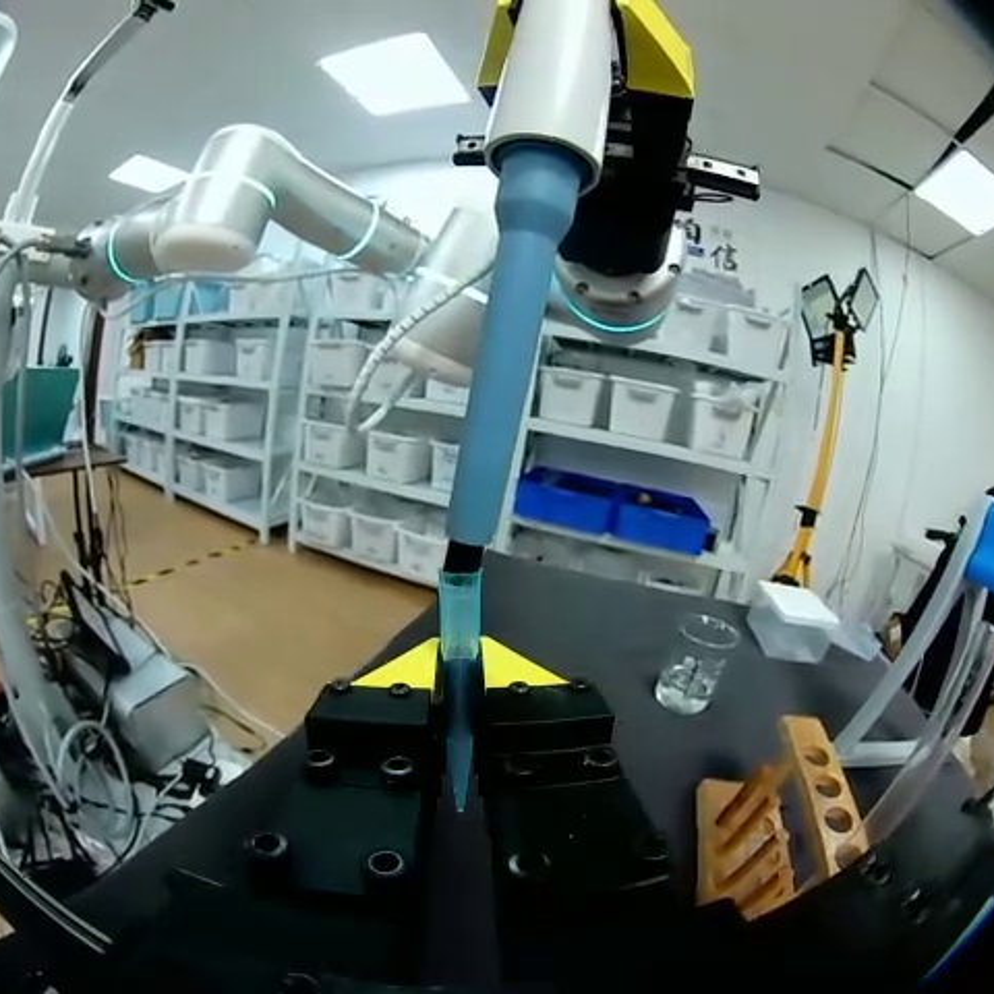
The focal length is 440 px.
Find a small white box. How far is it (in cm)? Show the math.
Pixel: (396, 456)
Endpoints: (367, 457), (429, 457)
Apparent size = 429 − 367 = 62 px
Actual size ≈ 31.3 cm
Distance from the camera = focal length × actual size ÷ apparent size = 440 × 31.3 ÷ 62 = 222.1 cm
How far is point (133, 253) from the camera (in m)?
0.407
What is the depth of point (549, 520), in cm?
181.8
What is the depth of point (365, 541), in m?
2.187
